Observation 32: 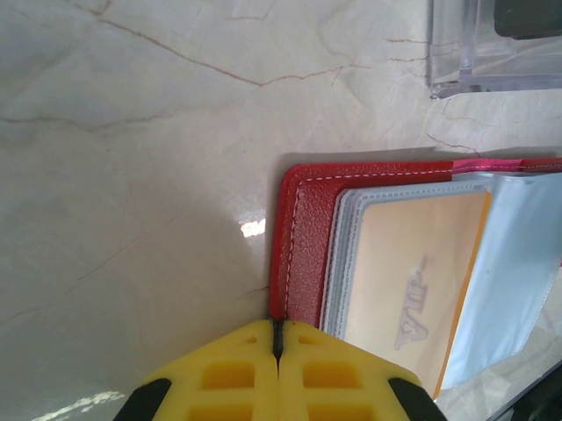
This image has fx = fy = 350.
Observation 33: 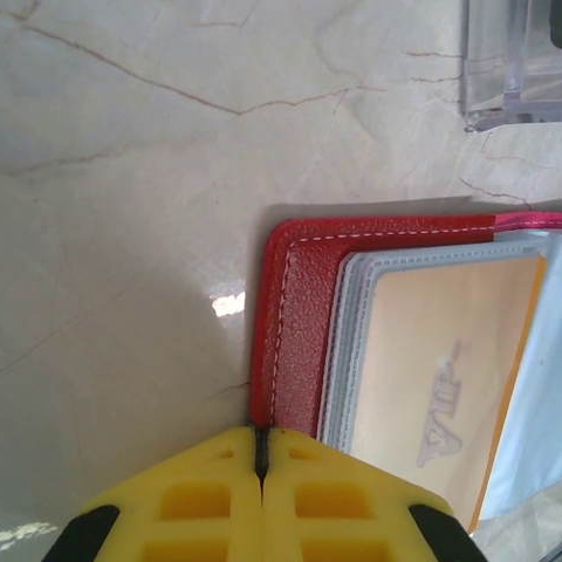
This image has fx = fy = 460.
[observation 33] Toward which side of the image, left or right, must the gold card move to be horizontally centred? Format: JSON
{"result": "left"}
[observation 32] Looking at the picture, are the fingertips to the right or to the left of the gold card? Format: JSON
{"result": "left"}
